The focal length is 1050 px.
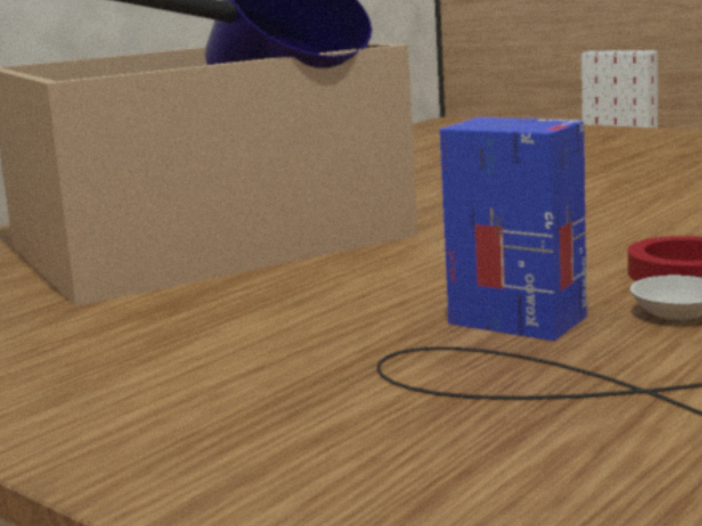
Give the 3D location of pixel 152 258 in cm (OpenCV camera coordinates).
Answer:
(-20.2, -0.5, 106.1)

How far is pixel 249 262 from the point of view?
111.6 cm

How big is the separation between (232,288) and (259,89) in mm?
209

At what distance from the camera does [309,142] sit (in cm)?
112.0

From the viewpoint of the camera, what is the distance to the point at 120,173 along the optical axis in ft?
3.37

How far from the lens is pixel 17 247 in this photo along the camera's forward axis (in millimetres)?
1259

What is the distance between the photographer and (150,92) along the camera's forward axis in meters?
1.02

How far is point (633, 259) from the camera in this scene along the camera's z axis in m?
0.99

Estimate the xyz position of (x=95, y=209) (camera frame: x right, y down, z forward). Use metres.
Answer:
(-0.251, -0.053, 1.022)

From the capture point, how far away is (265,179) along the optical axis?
1104mm

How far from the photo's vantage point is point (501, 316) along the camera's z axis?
34.59 inches

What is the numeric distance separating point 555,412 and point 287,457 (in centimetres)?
18.7

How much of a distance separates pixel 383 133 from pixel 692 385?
51.8cm

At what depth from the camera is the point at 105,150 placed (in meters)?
1.01

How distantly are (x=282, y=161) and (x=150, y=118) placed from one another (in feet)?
0.50

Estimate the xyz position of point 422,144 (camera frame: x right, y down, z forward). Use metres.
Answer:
(0.125, -0.209, 1.829)
